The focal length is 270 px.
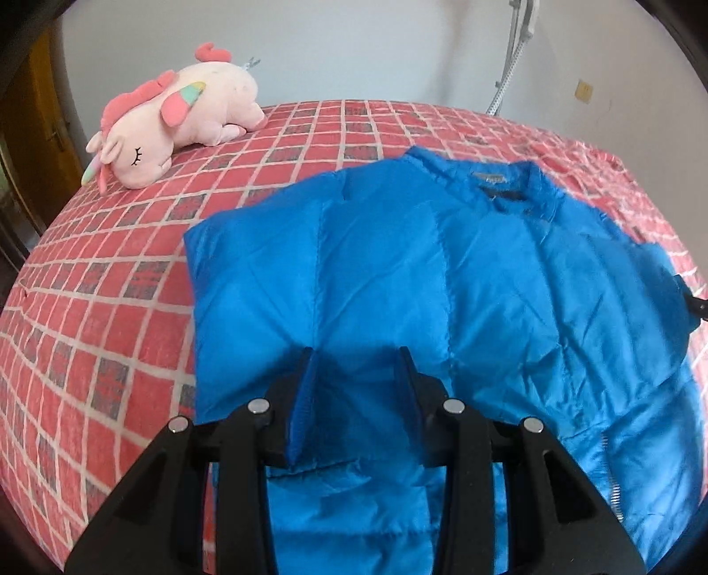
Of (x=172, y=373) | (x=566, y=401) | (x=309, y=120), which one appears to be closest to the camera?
(x=566, y=401)

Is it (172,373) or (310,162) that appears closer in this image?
(172,373)

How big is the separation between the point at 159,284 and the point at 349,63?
0.98m

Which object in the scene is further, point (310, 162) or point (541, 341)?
point (310, 162)

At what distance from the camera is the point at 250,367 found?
0.354ft

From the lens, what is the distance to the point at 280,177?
0.28 meters

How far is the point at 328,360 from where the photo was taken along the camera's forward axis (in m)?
0.12

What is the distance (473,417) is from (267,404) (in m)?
0.06

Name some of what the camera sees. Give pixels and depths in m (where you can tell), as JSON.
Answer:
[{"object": "red checked bedspread", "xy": [111, 310]}, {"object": "pink plush unicorn", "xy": [177, 115], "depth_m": 0.253}, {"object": "pale wall", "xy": [354, 44]}]

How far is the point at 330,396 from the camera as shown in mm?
113

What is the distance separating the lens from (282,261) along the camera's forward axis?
13.6 centimetres

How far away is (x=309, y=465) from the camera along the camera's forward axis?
0.10 meters

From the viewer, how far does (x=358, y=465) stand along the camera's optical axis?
0.10m

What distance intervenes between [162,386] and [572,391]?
0.801ft

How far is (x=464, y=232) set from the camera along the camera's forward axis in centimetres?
15.0

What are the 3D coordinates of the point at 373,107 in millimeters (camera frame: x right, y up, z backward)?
(40, 363, -447)

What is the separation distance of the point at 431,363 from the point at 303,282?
2.85 inches

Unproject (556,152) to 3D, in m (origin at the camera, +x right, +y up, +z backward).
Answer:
(0.428, 0.292, -0.394)
